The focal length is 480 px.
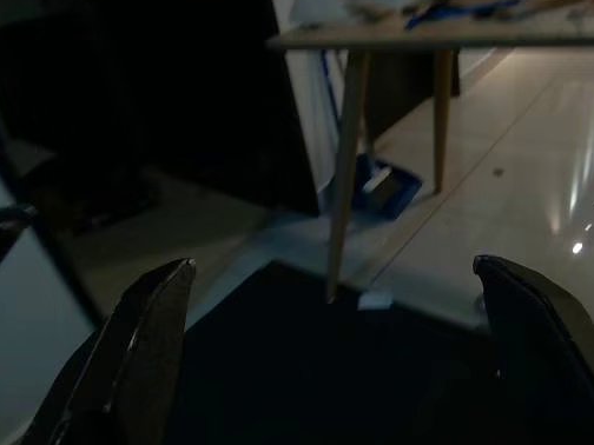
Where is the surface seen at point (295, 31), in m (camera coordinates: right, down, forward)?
(-0.003, -0.374, 0.921)

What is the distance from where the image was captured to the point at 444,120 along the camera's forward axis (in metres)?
1.286

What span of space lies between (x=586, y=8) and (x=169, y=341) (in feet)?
2.461

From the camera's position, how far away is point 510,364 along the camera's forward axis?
9.3cm

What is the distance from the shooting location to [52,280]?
37.69 inches

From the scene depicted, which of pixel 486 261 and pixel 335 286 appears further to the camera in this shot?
pixel 335 286

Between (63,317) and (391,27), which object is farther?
(63,317)

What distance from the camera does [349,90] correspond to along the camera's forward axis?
3.080ft

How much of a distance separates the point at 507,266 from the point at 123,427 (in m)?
0.078

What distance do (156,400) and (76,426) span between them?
0.063 ft

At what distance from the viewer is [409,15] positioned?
833 millimetres

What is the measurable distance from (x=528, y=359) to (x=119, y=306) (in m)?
0.074

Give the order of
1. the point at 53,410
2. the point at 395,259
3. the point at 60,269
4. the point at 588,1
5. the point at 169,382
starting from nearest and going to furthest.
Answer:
the point at 53,410 → the point at 169,382 → the point at 588,1 → the point at 60,269 → the point at 395,259

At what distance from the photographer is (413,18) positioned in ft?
2.555

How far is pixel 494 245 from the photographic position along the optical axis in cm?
120.8

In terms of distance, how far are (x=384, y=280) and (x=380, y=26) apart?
24.40 inches

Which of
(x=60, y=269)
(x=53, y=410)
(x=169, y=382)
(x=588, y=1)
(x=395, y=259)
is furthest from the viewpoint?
(x=395, y=259)

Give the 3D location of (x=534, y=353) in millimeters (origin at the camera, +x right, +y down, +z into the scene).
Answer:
(42, 23, 85)

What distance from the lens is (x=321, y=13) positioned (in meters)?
0.879

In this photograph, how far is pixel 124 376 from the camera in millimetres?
74

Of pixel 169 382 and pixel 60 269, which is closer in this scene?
pixel 169 382

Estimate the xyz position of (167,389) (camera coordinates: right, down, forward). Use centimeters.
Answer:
(-2.4, 3.1, 9.1)
